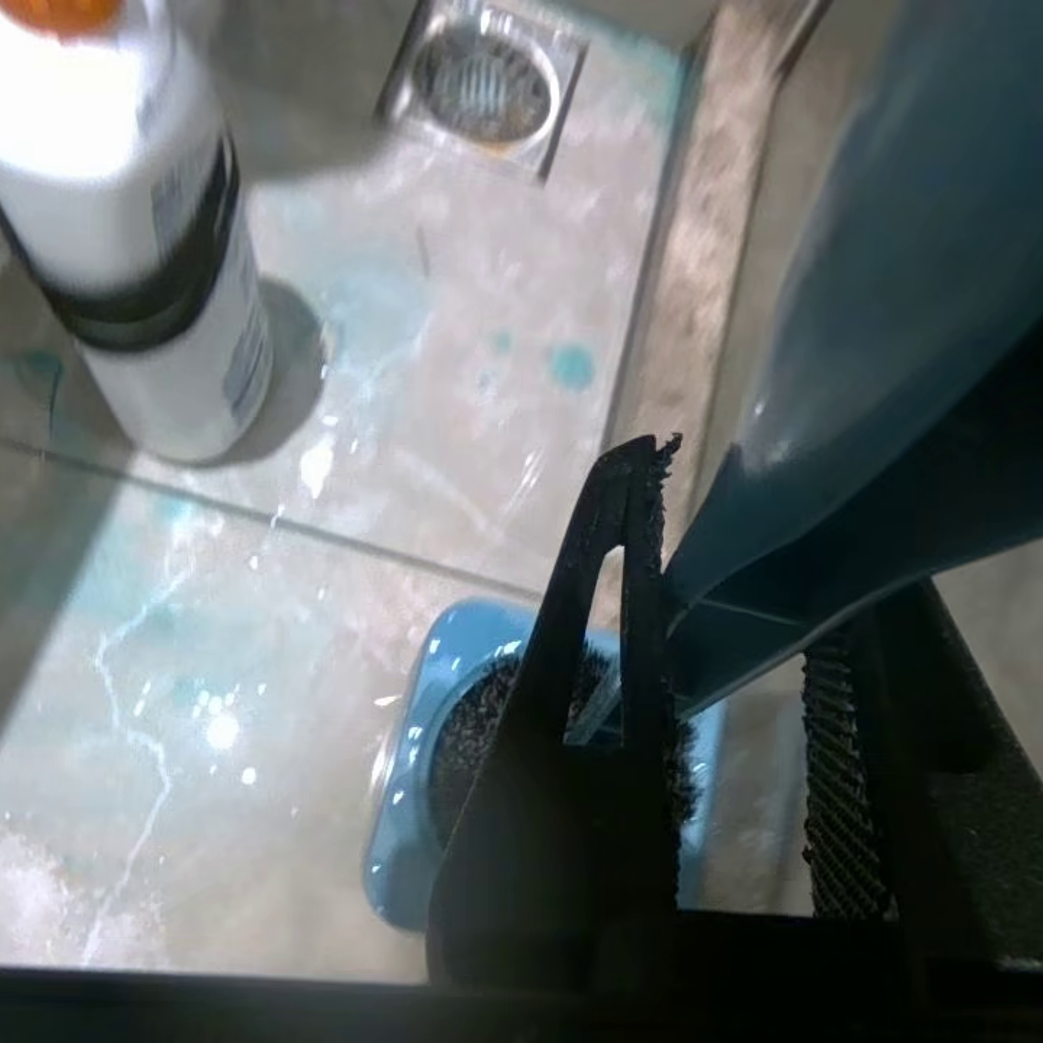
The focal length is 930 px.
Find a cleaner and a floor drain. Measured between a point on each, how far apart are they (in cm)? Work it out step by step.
Cleaner: at (129, 245), depth ~ 28.2 cm
Floor drain: at (486, 81), depth ~ 57.1 cm
Difference across the image ~ 19.5 cm
Depth difference = 57.1 - 28.2 = 28.9 cm
Distance = sqrt(difference across the image**2 + depth difference**2) = sqrt(19.5**2 + 28.9**2) = 34.9 cm
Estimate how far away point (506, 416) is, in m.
0.510
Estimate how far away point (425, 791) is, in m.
0.279
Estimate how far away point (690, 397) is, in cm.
47.4
